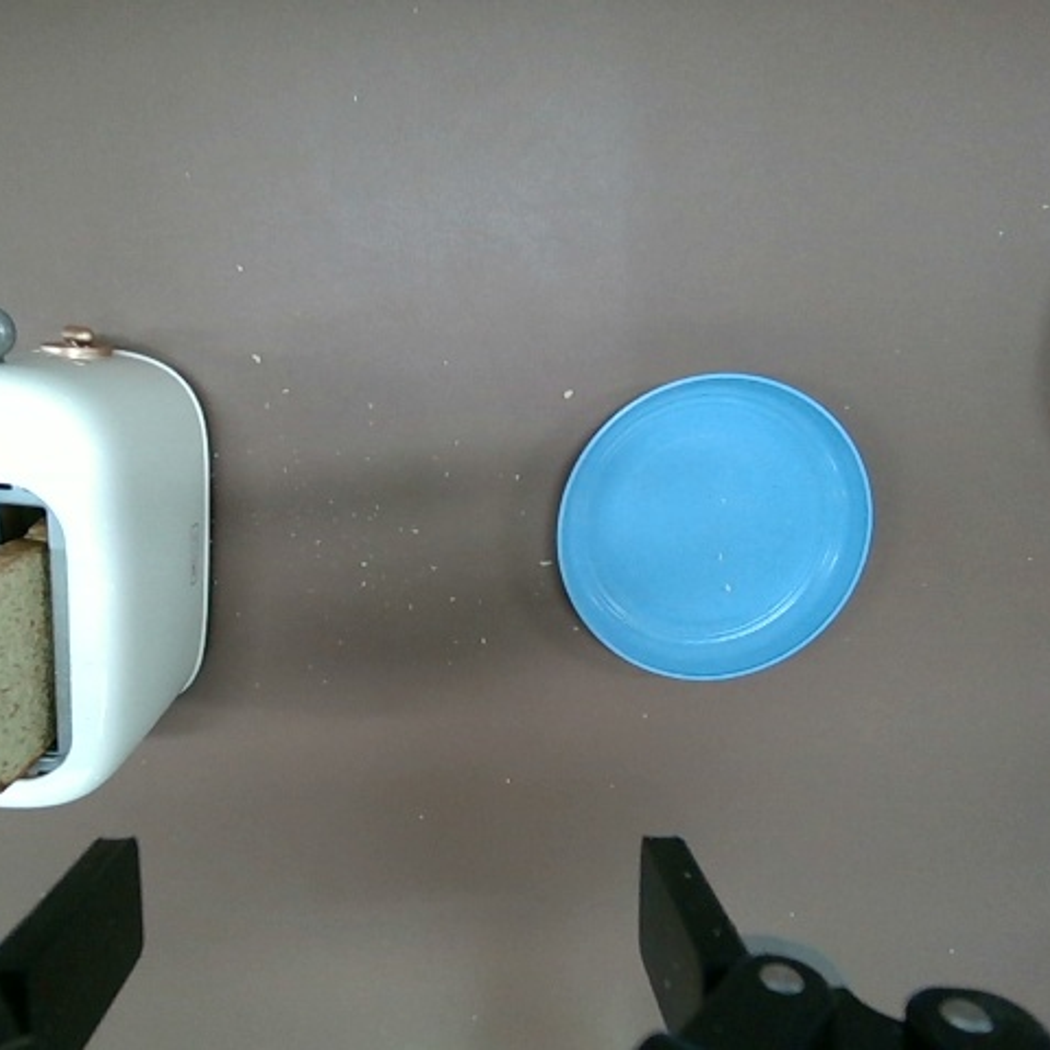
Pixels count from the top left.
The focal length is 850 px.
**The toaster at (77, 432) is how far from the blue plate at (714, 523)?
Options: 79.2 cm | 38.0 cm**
38.0 cm

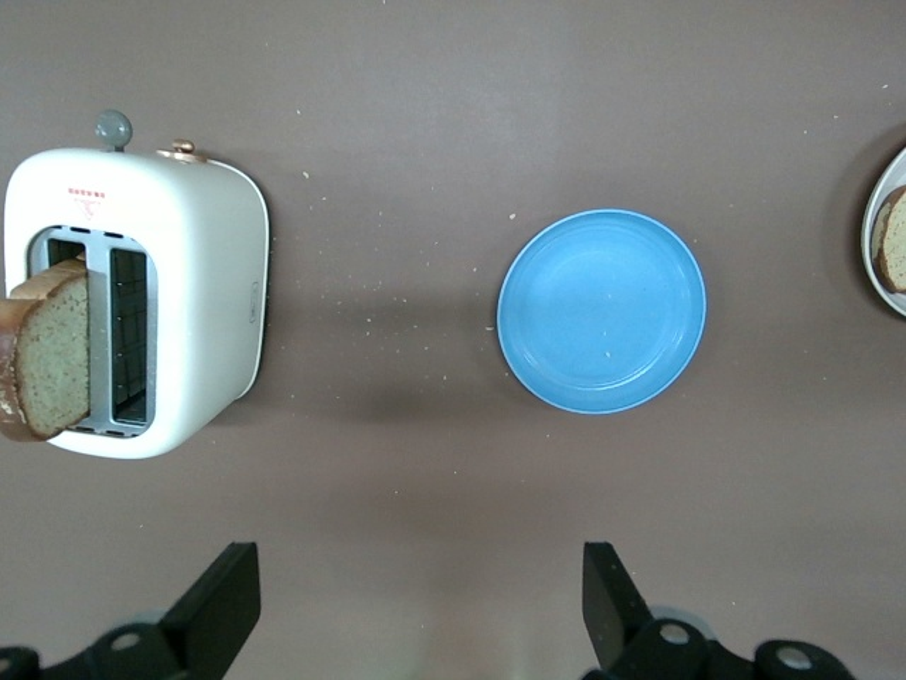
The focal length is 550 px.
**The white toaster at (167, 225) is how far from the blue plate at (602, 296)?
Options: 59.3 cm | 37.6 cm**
37.6 cm

